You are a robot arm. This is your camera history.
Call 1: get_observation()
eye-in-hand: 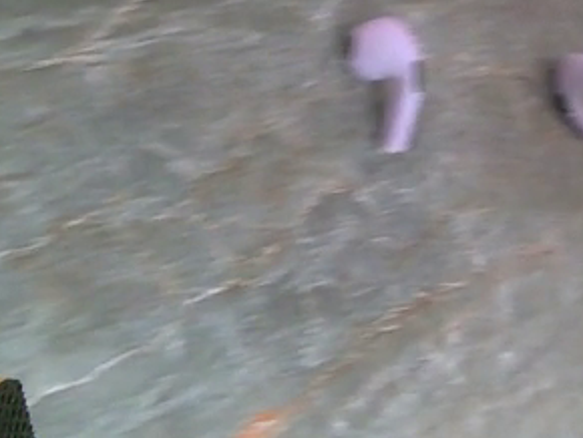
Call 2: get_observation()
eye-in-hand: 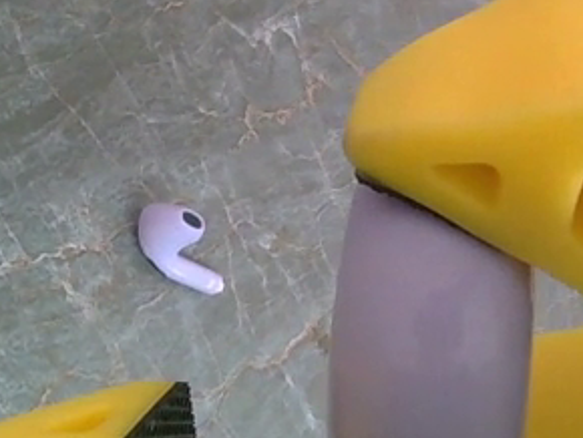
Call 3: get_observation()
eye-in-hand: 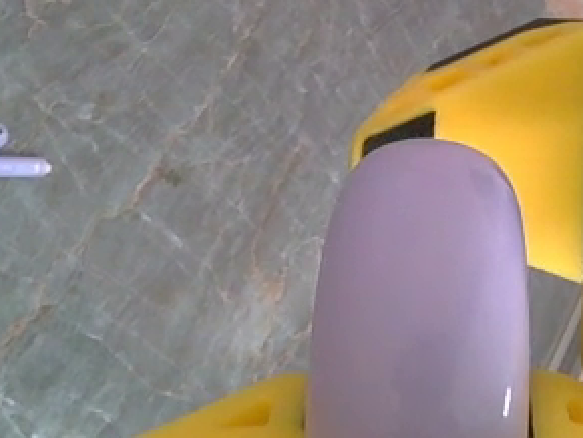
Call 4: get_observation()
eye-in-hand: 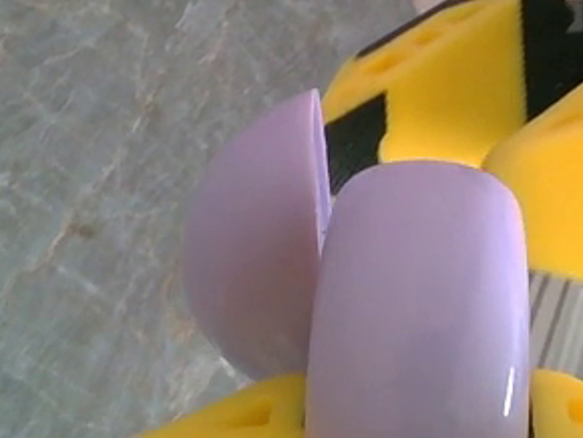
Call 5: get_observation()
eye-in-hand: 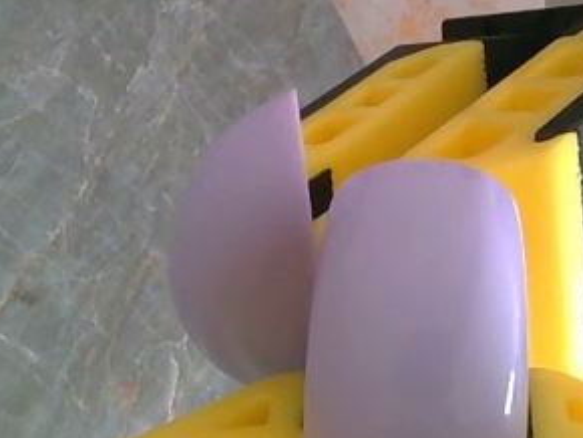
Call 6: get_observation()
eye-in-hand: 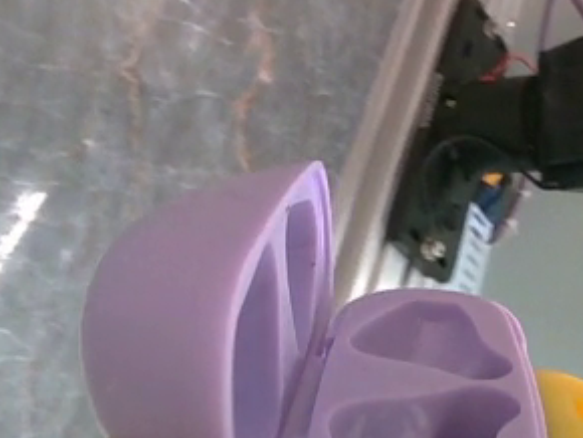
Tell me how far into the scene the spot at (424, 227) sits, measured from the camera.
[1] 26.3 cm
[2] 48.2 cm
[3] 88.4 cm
[2]

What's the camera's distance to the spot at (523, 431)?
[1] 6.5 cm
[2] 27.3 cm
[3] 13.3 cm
[1]

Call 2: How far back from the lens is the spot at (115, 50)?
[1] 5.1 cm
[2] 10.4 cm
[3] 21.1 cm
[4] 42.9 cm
[3]

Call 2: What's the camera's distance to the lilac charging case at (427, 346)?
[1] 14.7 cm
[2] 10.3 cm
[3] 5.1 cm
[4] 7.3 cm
[4]

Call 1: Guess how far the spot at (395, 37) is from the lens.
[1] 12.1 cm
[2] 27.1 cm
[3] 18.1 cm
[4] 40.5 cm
[3]

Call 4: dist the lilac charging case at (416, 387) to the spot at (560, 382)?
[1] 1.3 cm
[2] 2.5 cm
[2]

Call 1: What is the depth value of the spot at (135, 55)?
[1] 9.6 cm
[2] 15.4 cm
[2]

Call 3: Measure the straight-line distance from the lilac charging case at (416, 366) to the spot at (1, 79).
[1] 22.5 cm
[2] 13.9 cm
[1]

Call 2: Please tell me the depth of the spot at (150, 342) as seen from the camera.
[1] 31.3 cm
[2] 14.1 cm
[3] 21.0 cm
[3]

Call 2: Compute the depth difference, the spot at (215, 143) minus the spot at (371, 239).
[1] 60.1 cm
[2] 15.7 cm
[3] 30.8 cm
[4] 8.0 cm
[2]

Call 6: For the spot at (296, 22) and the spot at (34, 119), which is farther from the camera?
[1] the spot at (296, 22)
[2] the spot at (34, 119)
[1]

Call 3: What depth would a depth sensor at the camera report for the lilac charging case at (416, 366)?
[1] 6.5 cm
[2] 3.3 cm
[1]

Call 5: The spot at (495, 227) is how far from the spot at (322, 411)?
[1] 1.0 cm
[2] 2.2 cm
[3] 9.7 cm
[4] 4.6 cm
[2]

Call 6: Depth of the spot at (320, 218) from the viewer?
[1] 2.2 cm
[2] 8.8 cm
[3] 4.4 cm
[2]

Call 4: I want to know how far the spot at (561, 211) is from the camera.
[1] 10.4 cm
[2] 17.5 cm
[1]

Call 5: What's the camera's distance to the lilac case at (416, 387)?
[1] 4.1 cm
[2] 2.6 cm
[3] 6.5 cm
[3]

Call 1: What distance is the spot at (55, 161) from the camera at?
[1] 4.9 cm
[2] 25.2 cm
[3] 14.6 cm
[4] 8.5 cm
[3]

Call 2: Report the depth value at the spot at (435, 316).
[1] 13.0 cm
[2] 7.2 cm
[2]

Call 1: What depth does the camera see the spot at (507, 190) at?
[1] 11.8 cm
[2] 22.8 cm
[2]

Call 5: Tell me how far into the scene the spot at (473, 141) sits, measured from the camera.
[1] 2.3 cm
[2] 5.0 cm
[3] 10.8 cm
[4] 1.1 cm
[3]

